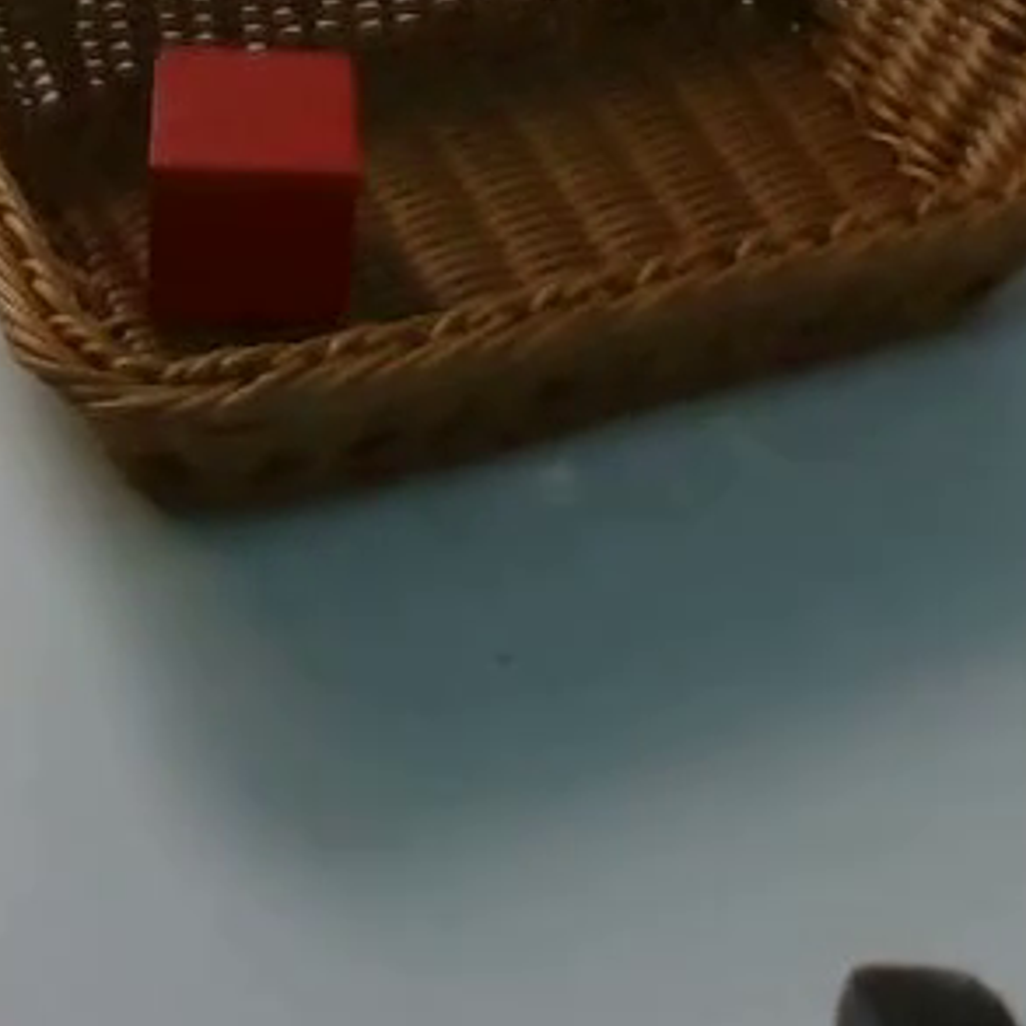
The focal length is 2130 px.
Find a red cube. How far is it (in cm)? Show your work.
Position in the image: (250, 162)
Endpoints: (255, 54), (255, 323)
Span in pixels = 323 - 54 = 269 px
True span ~ 6.9 cm
Depth = focal length * true span / span in pixels = 2130 * 6.9 / 269 = 54.6 cm
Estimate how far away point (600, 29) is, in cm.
65.2
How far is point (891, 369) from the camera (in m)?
0.557
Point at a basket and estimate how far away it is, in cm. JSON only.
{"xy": [733, 92], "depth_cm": 63.2}
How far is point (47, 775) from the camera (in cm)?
46.6
